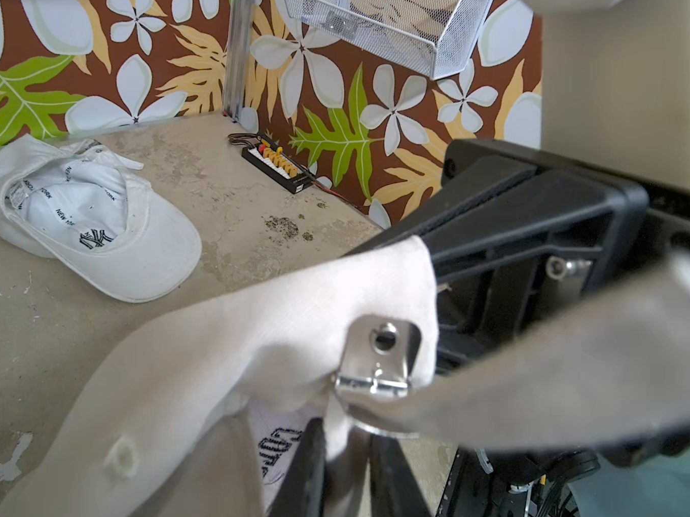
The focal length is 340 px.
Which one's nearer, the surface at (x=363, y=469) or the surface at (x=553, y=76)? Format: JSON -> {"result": "surface at (x=363, y=469)"}
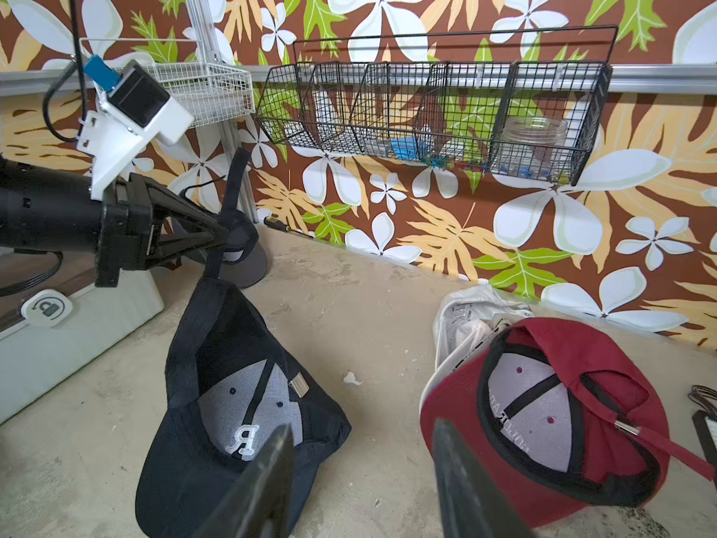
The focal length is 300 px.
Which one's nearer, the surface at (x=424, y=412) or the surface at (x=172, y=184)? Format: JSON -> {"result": "surface at (x=424, y=412)"}
